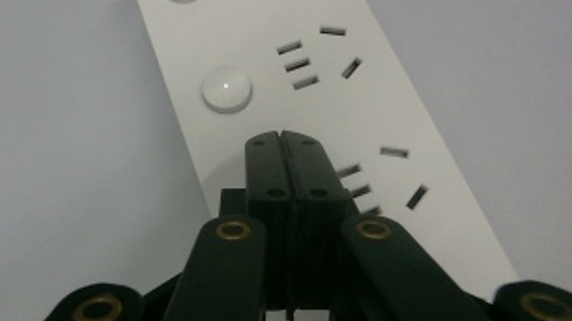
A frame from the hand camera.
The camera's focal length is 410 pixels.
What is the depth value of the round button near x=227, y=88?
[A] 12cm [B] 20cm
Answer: [A] 12cm
